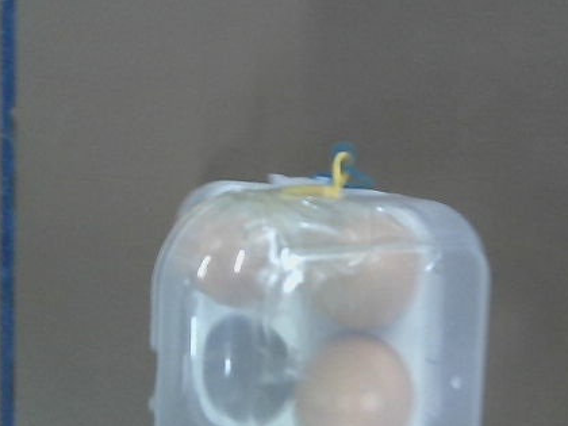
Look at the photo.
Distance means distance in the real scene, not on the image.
Input: The point at (49, 357) and the point at (37, 388): distance? Roughly is fine.
Output: 20 mm
Input: The point at (434, 298) and the point at (492, 156): distance? Roughly is fine.
Output: 62 mm
Input: The point at (375, 46) and the point at (244, 126): distance? Roughly is fine.
Output: 69 mm
